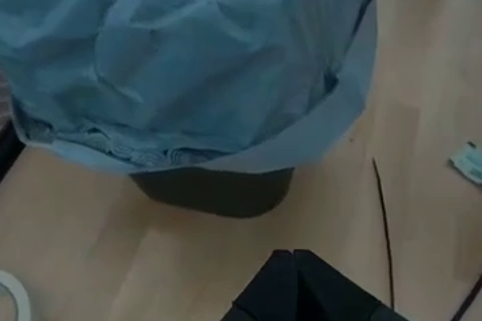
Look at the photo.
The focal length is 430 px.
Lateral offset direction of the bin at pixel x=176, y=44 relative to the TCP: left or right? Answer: Left.
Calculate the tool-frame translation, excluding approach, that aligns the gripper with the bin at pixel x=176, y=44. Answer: 0.046 m left and 0.053 m up.
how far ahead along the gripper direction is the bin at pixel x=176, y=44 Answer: 0.101 m.
